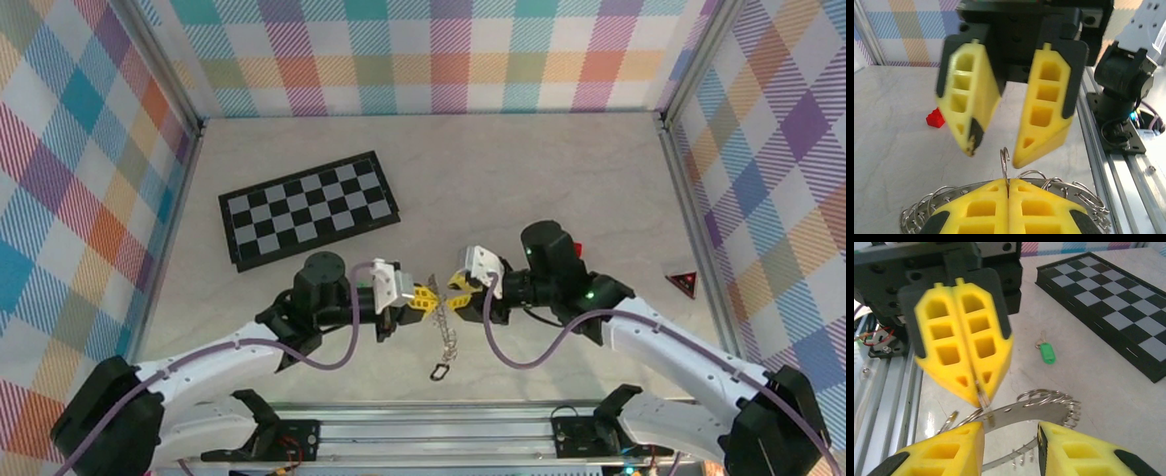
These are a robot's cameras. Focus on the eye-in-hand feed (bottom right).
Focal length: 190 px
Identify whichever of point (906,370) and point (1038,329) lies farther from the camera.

Point (1038,329)

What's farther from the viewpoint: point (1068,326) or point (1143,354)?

Point (1068,326)

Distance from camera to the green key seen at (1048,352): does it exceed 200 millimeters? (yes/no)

Yes

